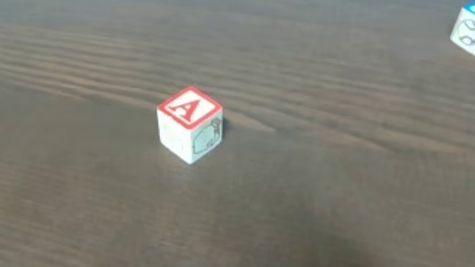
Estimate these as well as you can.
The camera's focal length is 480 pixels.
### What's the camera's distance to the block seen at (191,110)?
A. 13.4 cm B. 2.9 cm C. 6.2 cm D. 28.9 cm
D

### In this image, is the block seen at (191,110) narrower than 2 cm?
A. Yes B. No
B

